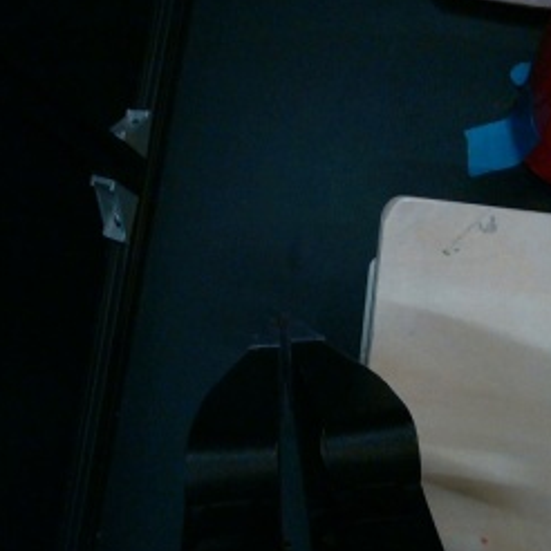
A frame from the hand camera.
Is the board at pixel (467, 328) set back farther from the camera than the spot at pixel (153, 75)? Format: JSON
Answer: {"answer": false}
Check if the spot at pixel (442, 408) is closer to camera than the spot at pixel (442, 142). Format: JSON
Answer: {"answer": true}
Report the depth difference of the spot at pixel (433, 314) with respect to the spot at pixel (390, 426). Use centimetres. Format: JSON
Answer: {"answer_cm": 5.1}
